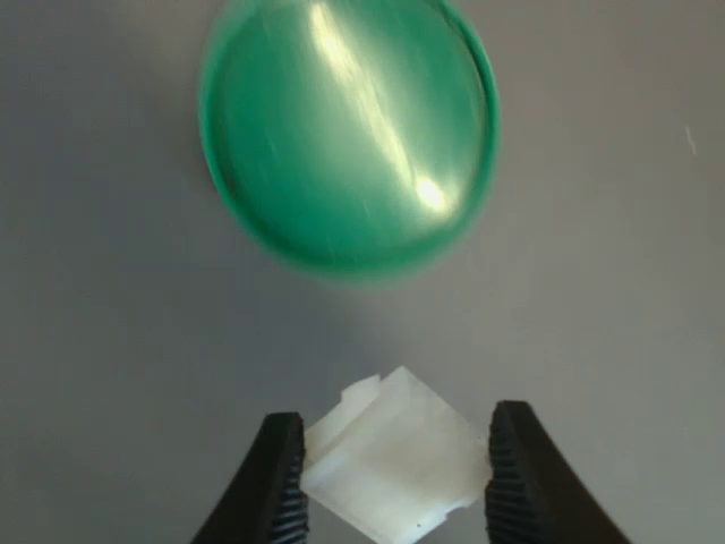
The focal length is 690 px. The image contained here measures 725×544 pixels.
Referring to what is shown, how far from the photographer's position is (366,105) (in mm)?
200

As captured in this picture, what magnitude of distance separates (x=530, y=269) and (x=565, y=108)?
0.166 ft

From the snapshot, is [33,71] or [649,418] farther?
[649,418]

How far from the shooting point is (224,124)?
0.648 feet

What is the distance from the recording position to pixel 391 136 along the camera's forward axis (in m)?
0.203

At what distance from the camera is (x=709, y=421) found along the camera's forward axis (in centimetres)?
24.0

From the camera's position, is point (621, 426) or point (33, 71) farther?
point (621, 426)

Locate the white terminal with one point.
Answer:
(392, 462)

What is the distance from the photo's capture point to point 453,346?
223 mm

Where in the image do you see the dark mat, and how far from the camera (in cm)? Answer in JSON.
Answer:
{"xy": [101, 339], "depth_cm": 20.7}

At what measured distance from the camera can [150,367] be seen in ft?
0.693

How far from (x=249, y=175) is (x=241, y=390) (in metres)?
0.067

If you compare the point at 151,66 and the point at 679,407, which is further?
the point at 679,407

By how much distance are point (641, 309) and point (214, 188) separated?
0.143 metres

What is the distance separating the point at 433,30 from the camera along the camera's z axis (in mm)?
199

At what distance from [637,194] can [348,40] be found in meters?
0.103

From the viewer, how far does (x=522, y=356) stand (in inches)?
8.92

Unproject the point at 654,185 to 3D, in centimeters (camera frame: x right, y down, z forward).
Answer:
(9.2, -2.8, 22.1)

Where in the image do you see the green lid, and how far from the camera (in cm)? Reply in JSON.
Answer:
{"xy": [348, 130], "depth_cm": 20.1}

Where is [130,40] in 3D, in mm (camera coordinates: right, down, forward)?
(-65, -65, 193)
